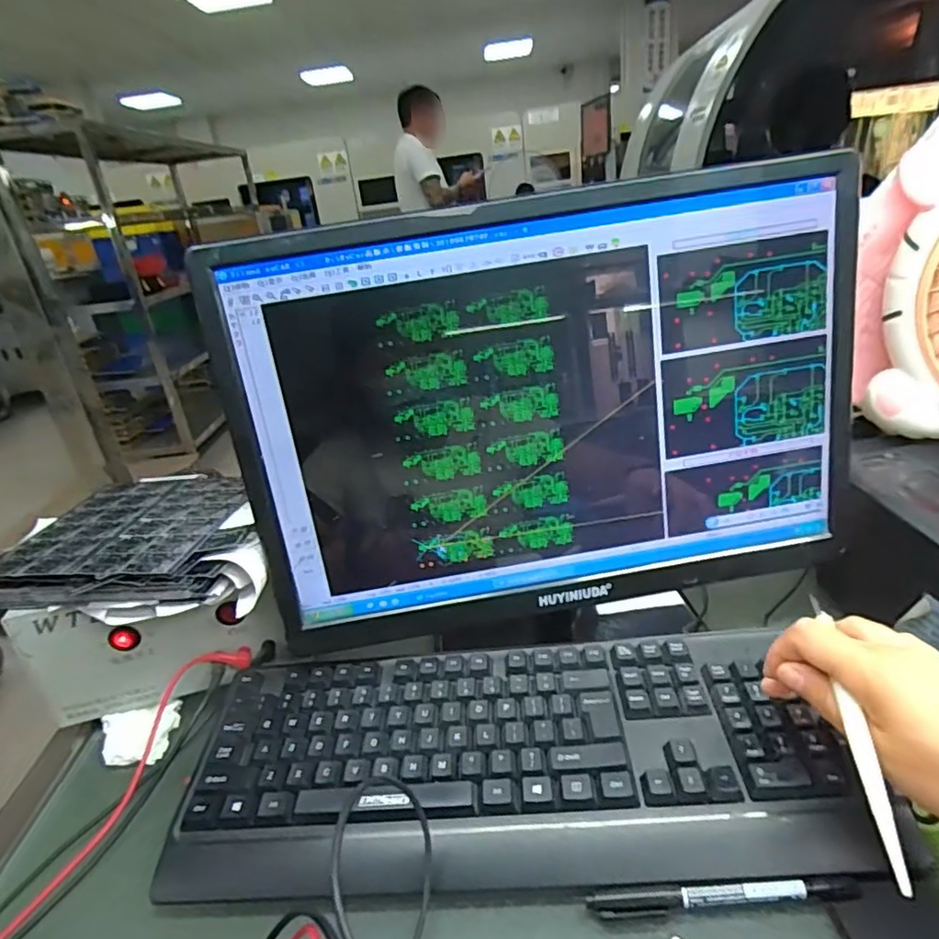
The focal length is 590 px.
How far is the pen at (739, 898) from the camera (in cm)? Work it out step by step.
Edges: (587, 907), (858, 886)
Real size across the view ≈ 14.7 cm
Apparent size = √((858 − 587)² + (907 − 886)²) = 272 px
Distance from the camera = focal length × real size ÷ apparent size = 590 × 14.7 ÷ 272 = 31.9 cm
